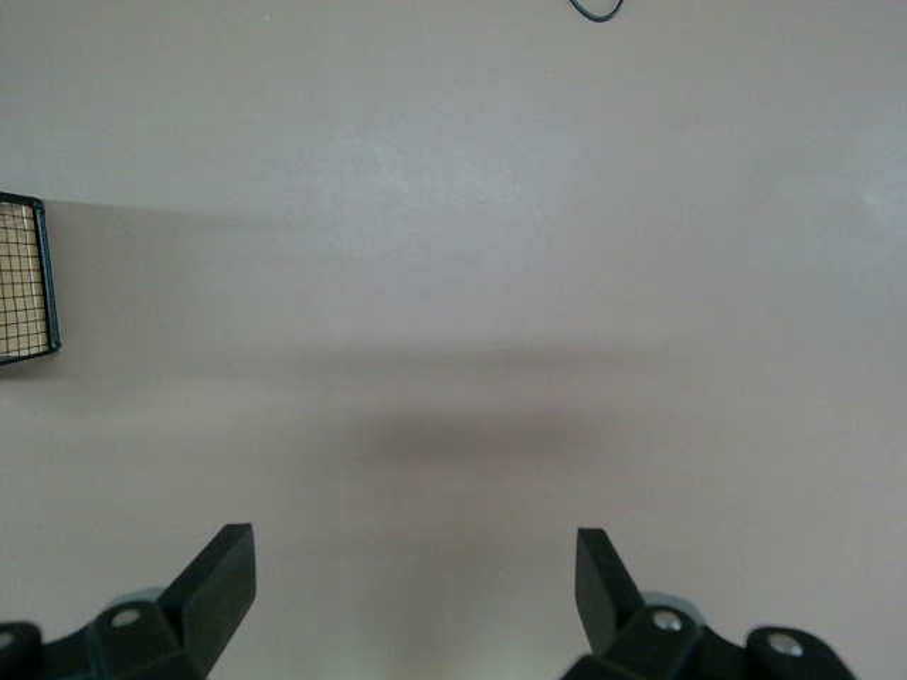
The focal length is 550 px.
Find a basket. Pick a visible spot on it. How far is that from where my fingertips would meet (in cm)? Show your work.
Where the fingertips would meet: at (421, 541), depth ≈ 16.4 cm
Basket: at (24, 281), depth ≈ 54.2 cm
Forward = object depth − fingertip depth = 54.2 − 16.4 = 37.8 cm
Right of the fingertips ≈ -42.1 cm
Down from the fingertips ≈ -12.1 cm
Total distance = √(forward² + right² + down²) = √(37.8² + (-42.1)² + (-12.1)²) = 57.9 cm
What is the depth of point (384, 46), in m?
0.539
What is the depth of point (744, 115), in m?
0.557
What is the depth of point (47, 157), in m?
0.547
